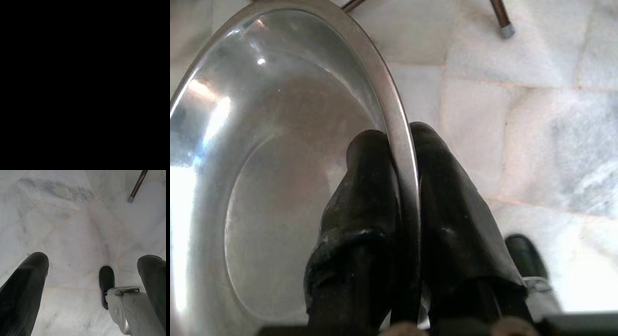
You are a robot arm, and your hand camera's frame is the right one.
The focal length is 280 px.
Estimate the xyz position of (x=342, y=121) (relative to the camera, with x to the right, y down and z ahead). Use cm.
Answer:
(-2.3, -1.8, 12.3)

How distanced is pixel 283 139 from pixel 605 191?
603 mm

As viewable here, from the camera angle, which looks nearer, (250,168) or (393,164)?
(393,164)

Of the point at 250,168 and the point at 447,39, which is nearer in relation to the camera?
the point at 250,168

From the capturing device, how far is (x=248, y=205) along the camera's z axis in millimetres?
160

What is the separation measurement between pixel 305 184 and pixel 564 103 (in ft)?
1.95

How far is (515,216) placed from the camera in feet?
1.92

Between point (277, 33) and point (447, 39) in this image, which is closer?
point (277, 33)

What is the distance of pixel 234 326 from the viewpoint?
5.68 inches

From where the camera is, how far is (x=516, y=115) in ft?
1.96

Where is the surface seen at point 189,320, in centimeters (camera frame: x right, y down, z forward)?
(-11.0, 8.5, 15.0)

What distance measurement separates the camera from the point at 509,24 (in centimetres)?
59.0

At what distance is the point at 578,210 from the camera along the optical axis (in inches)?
21.49

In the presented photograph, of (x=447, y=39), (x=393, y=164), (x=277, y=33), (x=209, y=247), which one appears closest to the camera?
(x=393, y=164)

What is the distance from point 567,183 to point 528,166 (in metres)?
0.08

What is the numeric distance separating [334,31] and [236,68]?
90 mm

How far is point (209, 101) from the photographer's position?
165mm

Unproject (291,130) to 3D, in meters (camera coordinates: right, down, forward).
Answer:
(-0.055, -0.017, 0.148)

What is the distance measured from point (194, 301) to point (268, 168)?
0.08 m

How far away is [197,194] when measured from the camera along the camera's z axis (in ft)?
0.56

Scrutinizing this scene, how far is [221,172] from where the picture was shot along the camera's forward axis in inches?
6.75

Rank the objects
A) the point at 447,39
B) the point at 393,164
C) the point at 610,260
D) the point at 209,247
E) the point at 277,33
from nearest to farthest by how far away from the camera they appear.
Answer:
the point at 393,164, the point at 277,33, the point at 209,247, the point at 610,260, the point at 447,39

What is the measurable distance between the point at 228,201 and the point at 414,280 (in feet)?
0.49
